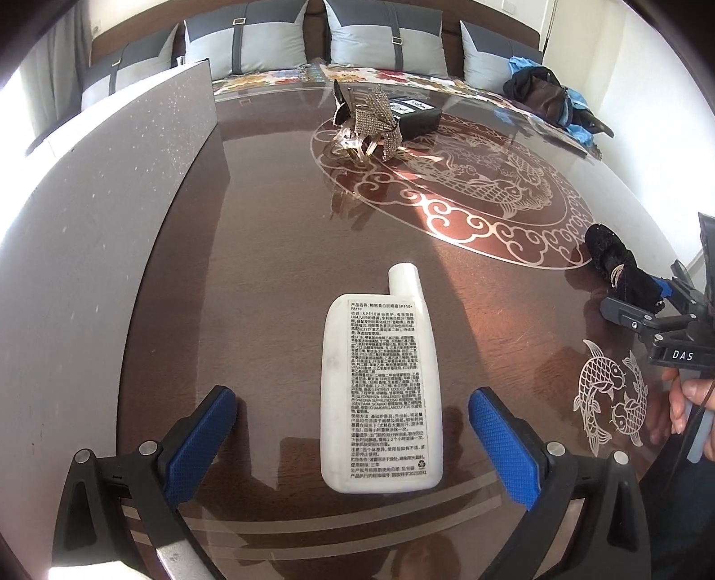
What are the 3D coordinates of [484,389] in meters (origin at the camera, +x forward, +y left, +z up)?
(0.103, -0.054, -0.041)

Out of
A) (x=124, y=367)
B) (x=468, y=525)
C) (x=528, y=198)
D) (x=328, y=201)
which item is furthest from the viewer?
(x=528, y=198)

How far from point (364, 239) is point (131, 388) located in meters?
0.16

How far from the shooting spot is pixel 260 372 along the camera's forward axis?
4.69 inches

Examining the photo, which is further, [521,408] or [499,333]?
[499,333]

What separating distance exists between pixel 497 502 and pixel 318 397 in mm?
102

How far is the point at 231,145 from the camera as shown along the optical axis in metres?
0.25

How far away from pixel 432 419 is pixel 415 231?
126mm

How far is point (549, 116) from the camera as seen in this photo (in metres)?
0.89

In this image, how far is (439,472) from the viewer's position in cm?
8.5

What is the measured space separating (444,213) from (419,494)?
0.18 m

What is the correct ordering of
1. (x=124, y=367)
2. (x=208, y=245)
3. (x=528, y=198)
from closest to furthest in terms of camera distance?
(x=124, y=367)
(x=208, y=245)
(x=528, y=198)

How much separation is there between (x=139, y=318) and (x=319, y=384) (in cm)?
11.5

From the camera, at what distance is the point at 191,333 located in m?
0.13

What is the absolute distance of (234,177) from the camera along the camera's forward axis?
21.0cm

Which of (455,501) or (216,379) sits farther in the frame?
(216,379)

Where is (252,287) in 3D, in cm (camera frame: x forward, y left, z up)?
(14.6, 5.8, 0.2)

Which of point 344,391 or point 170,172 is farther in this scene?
point 170,172

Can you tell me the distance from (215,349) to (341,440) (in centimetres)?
7.7

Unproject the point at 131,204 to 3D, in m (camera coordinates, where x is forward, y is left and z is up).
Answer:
(0.125, 0.140, 0.057)

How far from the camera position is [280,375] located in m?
0.12

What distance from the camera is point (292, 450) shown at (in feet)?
0.33

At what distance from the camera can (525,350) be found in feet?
0.45
